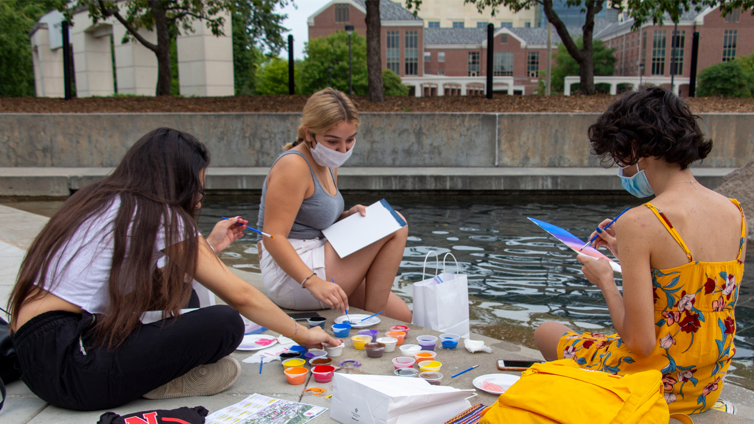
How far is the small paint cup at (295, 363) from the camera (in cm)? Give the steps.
Opposite edges: (282, 364), (305, 360)
True size ≈ 11.1 cm
Size in the image = √((305 - 282)² + (364 - 360)²) = 23 px
Focal length ≈ 550 px
Distance from the camera = focal length · true size / size in the image = 550 · 11.1 / 23 = 265.4 cm
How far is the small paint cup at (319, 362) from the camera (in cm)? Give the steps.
Opposite edges: (309, 362), (332, 359)
True size ≈ 11.0 cm
Size in the image = √((332 - 309)² + (362 - 359)²) = 23 px
Distance from the camera = focal length · true size / size in the image = 550 · 11.0 / 23 = 263.0 cm
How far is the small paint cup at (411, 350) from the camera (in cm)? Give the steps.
Opposite edges: (399, 347), (421, 349)
True size ≈ 11.0 cm
Size in the image = √((421 - 399)² + (349 - 347)²) = 22 px
Distance from the camera = focal length · true size / size in the image = 550 · 11.0 / 22 = 275.0 cm
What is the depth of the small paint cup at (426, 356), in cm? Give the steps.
Opposite edges: (414, 357), (436, 353)
True size ≈ 10.9 cm
Size in the image = √((436 - 414)² + (357 - 353)²) = 22 px
Distance from the camera = focal length · true size / size in the image = 550 · 10.9 / 22 = 272.5 cm
